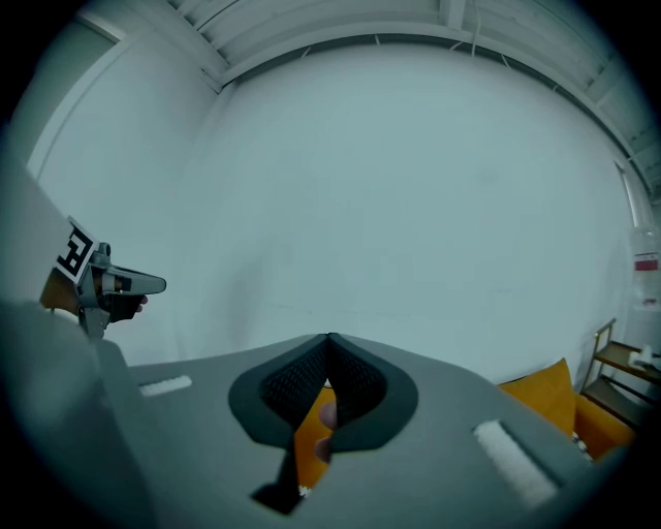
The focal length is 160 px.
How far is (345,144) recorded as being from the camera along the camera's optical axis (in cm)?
52.2

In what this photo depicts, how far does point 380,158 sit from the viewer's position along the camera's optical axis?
48.5 centimetres

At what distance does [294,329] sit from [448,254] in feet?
1.872

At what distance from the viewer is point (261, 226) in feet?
1.928

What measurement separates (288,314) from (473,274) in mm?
637

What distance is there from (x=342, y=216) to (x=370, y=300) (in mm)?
286

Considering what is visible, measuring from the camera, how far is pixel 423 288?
43.1 centimetres

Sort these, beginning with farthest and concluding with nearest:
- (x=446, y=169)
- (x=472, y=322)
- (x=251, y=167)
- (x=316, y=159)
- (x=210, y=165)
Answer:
(x=210, y=165)
(x=251, y=167)
(x=316, y=159)
(x=446, y=169)
(x=472, y=322)

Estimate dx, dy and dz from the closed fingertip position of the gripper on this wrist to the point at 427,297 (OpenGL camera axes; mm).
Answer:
(297, -59, -320)

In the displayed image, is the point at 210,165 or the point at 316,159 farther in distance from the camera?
the point at 210,165

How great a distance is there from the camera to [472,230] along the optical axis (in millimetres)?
397

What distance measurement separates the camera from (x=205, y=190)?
721 millimetres

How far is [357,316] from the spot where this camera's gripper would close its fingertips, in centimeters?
40.1

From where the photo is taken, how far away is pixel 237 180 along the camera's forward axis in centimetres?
65.2

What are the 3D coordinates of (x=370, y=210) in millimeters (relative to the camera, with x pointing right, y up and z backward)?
(125, 163, -486)

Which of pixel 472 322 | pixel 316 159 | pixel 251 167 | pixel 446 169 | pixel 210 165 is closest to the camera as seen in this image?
pixel 472 322

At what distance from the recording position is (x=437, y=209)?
0.431 meters

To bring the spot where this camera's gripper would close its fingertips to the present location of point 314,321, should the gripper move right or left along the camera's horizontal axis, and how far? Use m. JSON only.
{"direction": "left", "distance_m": 0.052}

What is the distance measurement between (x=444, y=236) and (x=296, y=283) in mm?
512

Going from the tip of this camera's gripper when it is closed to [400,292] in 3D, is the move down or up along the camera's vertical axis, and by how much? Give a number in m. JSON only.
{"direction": "down", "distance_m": 0.046}

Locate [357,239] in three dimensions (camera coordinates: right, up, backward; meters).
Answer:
(0.084, 0.068, -0.492)

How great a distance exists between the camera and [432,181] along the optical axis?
437mm

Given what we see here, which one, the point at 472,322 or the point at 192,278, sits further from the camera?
the point at 192,278

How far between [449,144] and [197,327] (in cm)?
145.4

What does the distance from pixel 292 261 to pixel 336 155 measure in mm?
433

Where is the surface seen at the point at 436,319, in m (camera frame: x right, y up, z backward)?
(0.324, -0.184, -0.413)
